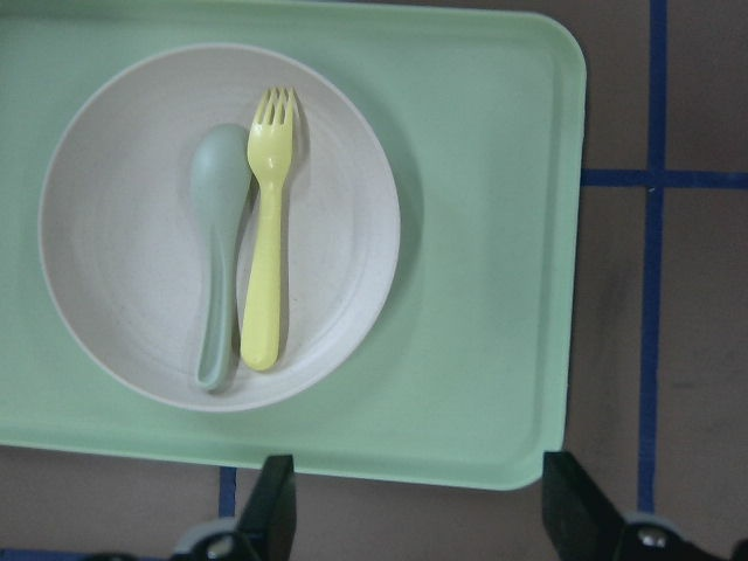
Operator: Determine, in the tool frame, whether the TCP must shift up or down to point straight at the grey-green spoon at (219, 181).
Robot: up
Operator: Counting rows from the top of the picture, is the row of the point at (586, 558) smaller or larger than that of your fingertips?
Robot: larger
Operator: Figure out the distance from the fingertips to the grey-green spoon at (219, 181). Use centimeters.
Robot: 21
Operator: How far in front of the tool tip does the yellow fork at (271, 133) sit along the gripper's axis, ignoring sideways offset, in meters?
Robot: 0.15
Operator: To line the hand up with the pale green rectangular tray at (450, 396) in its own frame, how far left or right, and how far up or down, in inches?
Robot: right by 1, down by 1
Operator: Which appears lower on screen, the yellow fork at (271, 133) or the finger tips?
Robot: the finger tips
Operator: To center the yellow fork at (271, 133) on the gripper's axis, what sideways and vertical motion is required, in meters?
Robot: left by 0.07, up by 0.12
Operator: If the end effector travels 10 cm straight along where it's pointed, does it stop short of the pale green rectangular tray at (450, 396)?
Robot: yes
